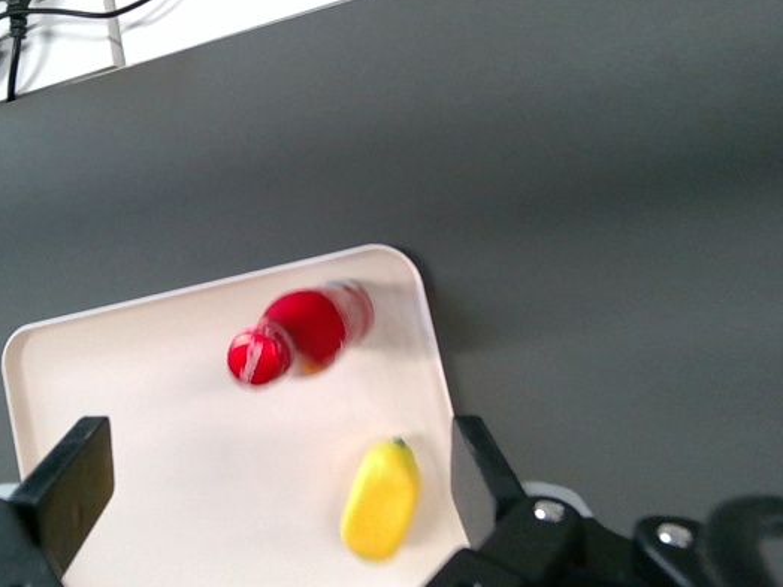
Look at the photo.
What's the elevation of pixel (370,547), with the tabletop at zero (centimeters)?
4.4cm.
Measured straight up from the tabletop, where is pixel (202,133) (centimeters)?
0.0cm.
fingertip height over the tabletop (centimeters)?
29.2cm.
